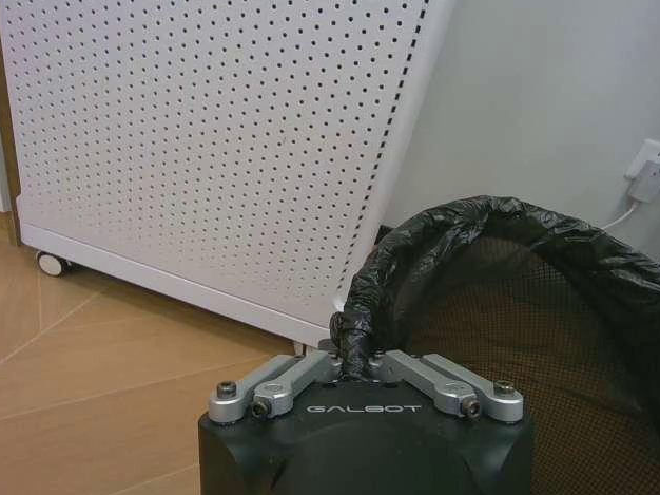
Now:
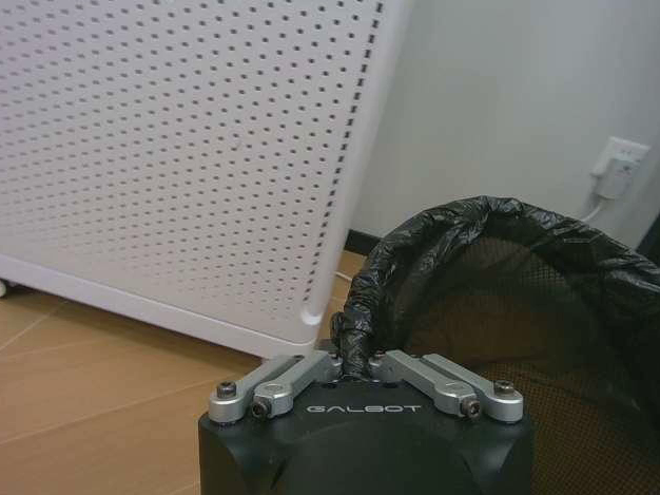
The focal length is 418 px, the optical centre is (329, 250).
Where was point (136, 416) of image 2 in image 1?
[178, 388]
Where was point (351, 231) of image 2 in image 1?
[380, 226]
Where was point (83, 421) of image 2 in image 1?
[132, 390]
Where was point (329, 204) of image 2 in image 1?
[365, 197]
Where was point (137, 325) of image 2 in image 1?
[178, 306]
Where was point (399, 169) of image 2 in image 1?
[429, 166]
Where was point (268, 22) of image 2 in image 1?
[316, 26]
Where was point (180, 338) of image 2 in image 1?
[217, 320]
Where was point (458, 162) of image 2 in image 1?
[488, 160]
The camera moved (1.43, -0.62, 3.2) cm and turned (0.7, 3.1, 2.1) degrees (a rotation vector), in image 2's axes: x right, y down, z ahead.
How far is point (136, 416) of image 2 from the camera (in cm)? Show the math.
In image 1: (178, 388)
Lens distortion: small
With the camera's turn undone = (178, 388) rotated by (-0.7, -3.1, -2.1) degrees = (157, 403)
Shift in x = 157 - 136 = 21 px
Pixels from centre = 157 - 329 = -172 px
Depth = (focal length * move right - pixels from centre * move ahead) / shift = (418 * 1.43 - (-172) * 3.2) / 21 = (597.74 - (-550.4)) / 21 = 1148.14 / 21 = 54.7 cm
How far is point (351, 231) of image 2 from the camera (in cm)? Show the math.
In image 1: (380, 226)
Lens distortion: small
With the camera's turn undone = (380, 226) rotated by (-0.7, -3.1, -2.1) degrees = (356, 230)
Shift in x = 356 - 351 = 5 px, too small to triangulate
Depth by eye ≈ 106.3 cm
